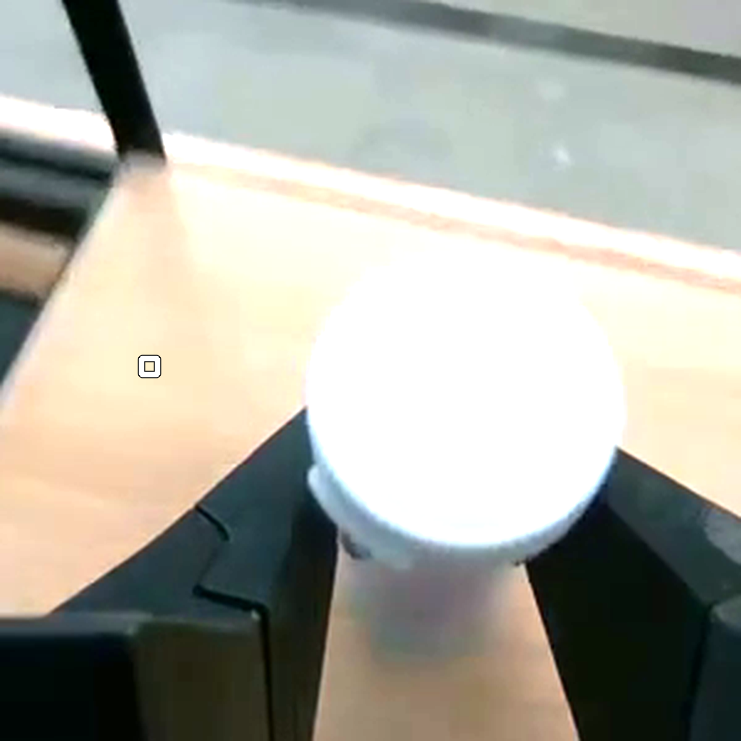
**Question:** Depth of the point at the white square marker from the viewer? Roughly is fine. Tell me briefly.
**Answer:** Its depth is about 141 millimetres.

